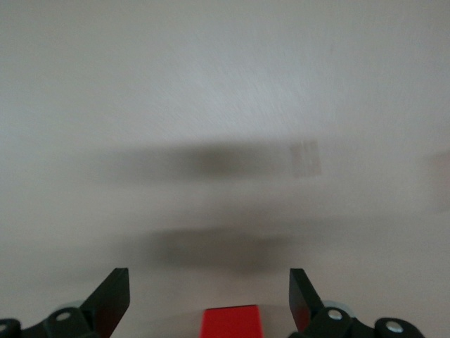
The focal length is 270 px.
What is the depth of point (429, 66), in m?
0.211
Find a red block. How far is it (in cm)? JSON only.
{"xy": [236, 322], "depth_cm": 22.9}
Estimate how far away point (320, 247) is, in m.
0.235
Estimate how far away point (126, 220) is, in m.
0.232
